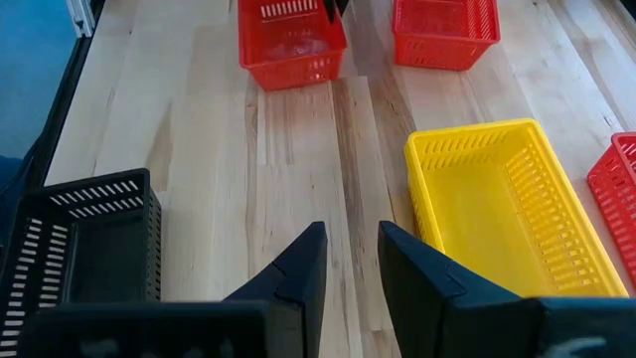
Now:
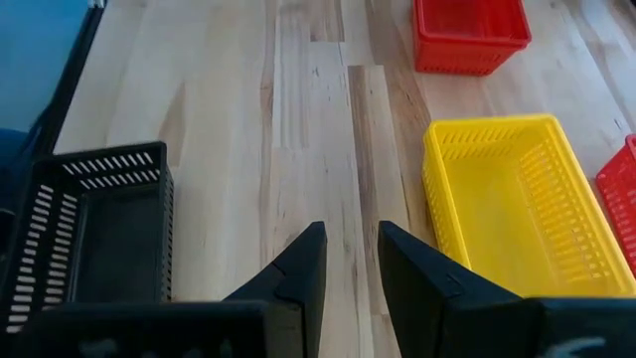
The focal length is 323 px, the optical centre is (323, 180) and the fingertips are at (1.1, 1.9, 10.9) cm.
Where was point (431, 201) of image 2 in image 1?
[417, 212]
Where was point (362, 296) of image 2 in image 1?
[351, 313]
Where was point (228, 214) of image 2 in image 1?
[215, 234]
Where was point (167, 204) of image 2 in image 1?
[152, 228]
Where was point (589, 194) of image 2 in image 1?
[574, 199]
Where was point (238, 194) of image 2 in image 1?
[224, 214]
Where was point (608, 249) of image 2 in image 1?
[596, 254]
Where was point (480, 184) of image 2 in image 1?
[465, 192]
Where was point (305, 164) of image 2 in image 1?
[291, 180]
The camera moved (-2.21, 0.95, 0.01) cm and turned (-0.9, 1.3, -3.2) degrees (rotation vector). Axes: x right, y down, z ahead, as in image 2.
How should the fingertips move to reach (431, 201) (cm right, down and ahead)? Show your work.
In image 1: (417, 212)
Lens distortion: small
Without the rotation = (417, 212) rotated by (0.9, -1.3, 3.2) degrees = (407, 212)
Disparity in x = 407 − 431 = -24 px
Pixels from centre = 407 − 323 = 84 px
Depth = (focal length × move right − pixels from centre × move ahead) / disparity = (323 × (-2.21) − 84 × 0.01) / (-24) = (-713.83 − 0.84) / (-24) = -714.67 / (-24) = 29.8 cm
Right of the camera = (x − centre x) × depth / focal length = (431 − 323) × 29.8 / 323 = 10.0 cm
Down from the camera = (y − centre y) × depth / focal length = (201 − 180) × 29.8 / 323 = 1.9 cm
Offset = (right, down, depth) − fingertips = (10.0, 1.9, 29.8) − (1.1, 1.9, 10.9) = (8.9, 0.0, 18.9) cm
Would closing now pinch that exact spot? no
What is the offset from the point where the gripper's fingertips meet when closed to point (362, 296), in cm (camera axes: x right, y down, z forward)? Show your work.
In image 1: (351, 313)
Lens distortion: small
Without the rotation = (351, 313) rotated by (0.9, -1.3, 3.2) degrees = (336, 308)
Disparity in x = 336 − 362 = -26 px
Pixels from centre = 336 − 323 = 13 px
Depth = (focal length × move right − pixels from centre × move ahead) / disparity = (323 × (-2.21) − 13 × 0.01) / (-26) = (-713.83 − 0.13) / (-26) = -713.96 / (-26) = 27.5 cm
Right of the camera = (x − centre x) × depth / focal length = (362 − 323) × 27.5 / 323 = 3.3 cm
Down from the camera = (y − centre y) × depth / focal length = (296 − 180) × 27.5 / 323 = 9.9 cm
Offset = (right, down, depth) − fingertips = (3.3, 9.9, 27.5) − (1.1, 1.9, 10.9) = (2.2, 8.0, 16.6) cm
Would closing now pinch that exact spot? no
